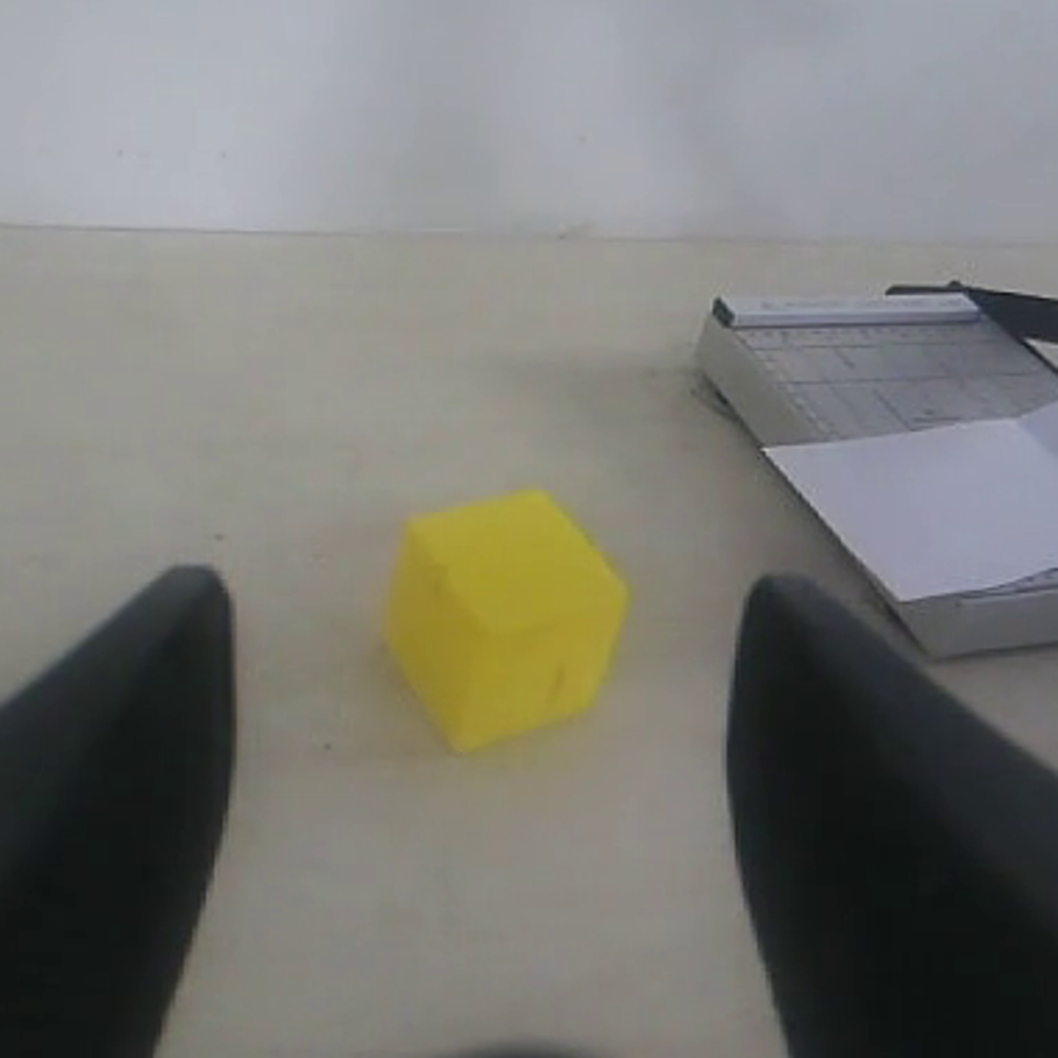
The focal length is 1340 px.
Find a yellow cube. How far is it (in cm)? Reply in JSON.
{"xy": [505, 611], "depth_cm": 45.6}
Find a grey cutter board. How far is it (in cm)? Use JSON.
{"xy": [808, 368], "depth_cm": 67.8}
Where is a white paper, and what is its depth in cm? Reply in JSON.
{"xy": [959, 508], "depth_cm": 59.9}
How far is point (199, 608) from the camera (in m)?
0.10
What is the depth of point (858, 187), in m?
0.88
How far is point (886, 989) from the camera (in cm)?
8.3
